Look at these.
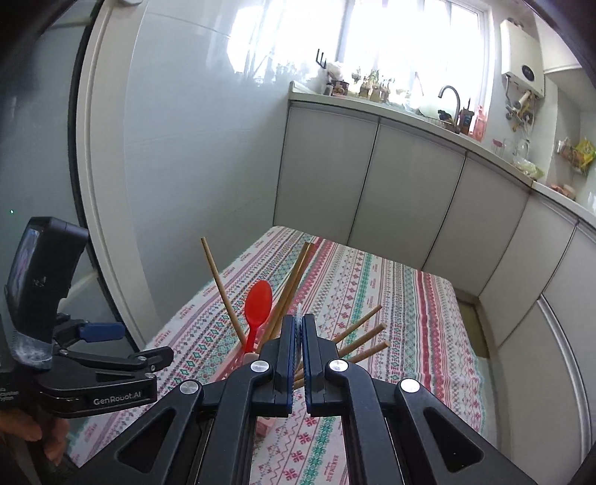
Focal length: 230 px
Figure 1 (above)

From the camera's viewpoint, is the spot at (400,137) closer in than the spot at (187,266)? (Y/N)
N.
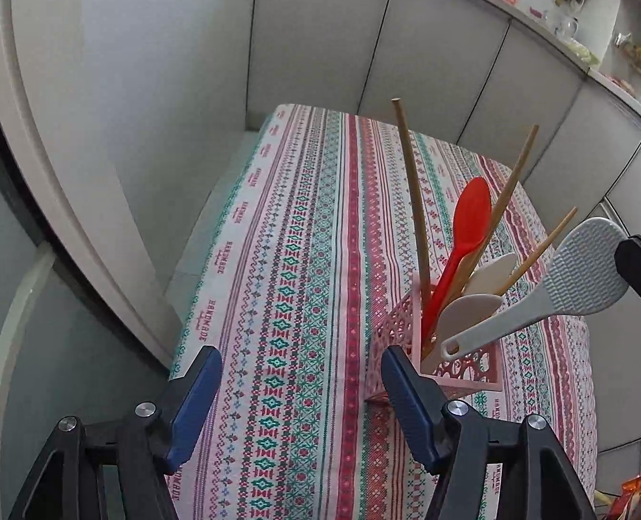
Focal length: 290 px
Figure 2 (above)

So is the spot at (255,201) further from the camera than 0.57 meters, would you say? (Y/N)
N.
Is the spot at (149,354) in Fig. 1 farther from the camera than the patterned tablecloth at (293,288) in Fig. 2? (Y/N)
N.
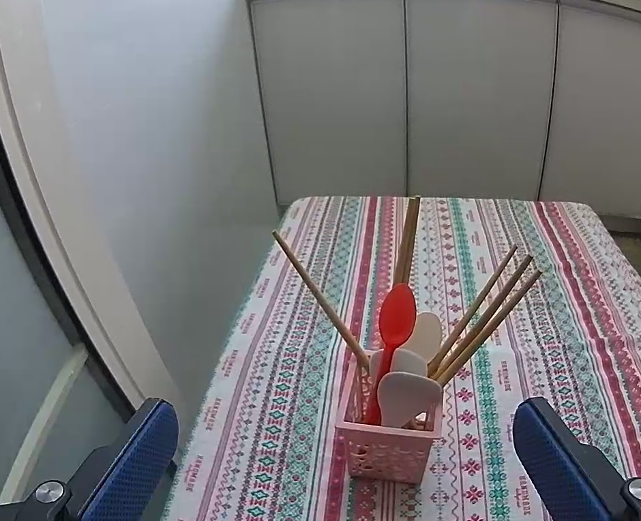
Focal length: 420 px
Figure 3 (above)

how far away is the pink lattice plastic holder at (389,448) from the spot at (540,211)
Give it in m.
Roughly 0.582 meters.
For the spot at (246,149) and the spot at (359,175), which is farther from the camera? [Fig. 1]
The spot at (359,175).
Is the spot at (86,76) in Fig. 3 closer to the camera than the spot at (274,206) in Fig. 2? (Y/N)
N.
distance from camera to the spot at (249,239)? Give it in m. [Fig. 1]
Roughly 1.004 meters.
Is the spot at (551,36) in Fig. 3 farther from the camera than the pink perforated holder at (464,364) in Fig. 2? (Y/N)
Y.
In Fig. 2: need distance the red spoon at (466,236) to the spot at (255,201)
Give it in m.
Roughly 0.269 meters.
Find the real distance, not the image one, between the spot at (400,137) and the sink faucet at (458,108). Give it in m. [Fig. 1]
Roughly 0.630 meters.
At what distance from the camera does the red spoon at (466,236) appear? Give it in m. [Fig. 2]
Roughly 0.158 meters.
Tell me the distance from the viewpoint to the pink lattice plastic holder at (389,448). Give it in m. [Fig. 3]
Roughly 0.301 meters.
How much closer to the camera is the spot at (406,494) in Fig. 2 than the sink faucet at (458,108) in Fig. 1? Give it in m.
0.673 meters.
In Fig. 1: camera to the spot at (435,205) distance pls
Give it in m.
Roughly 0.870 meters.
